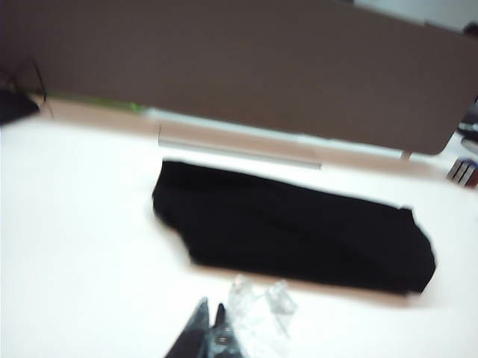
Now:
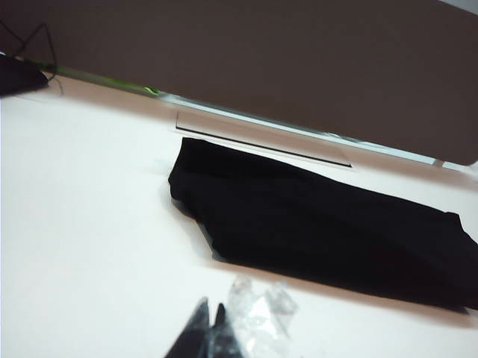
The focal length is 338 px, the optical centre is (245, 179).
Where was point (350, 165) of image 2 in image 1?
[320, 165]
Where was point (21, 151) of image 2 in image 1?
[22, 181]
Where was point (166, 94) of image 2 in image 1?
[149, 107]
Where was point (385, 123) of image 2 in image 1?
[353, 123]
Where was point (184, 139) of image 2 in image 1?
[164, 161]
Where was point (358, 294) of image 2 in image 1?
[314, 287]
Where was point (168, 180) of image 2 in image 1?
[151, 195]
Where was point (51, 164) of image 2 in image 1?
[50, 191]
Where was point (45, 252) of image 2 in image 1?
[52, 271]
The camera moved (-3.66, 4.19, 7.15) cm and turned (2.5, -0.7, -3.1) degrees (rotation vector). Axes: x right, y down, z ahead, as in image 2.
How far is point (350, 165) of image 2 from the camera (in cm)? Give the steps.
Same point in image 1: (320, 165)
Lens distortion: small
Without the rotation = (320, 165) rotated by (-2.5, 0.7, 3.1) degrees = (325, 184)
Disparity in x = 325 - 350 = -25 px
Pixels from centre = 325 - 245 = 80 px
Depth = (focal length * move right - pixels from centre * move ahead) / disparity = (338 * (-3.66) - 80 * 7.15) / (-25) = (-1237.08 - 572) / (-25) = -1809.08 / (-25) = 72.4 cm
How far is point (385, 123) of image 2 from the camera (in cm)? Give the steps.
Same point in image 1: (353, 123)
Lens distortion: small
Without the rotation = (353, 123) rotated by (-2.5, 0.7, 3.1) degrees = (359, 144)
Disparity in x = 359 - 385 = -26 px
Pixels from centre = 359 - 245 = 114 px
Depth = (focal length * move right - pixels from centre * move ahead) / disparity = (338 * (-3.66) - 114 * 7.15) / (-26) = (-1237.08 - 815.1) / (-26) = -2052.18 / (-26) = 78.9 cm
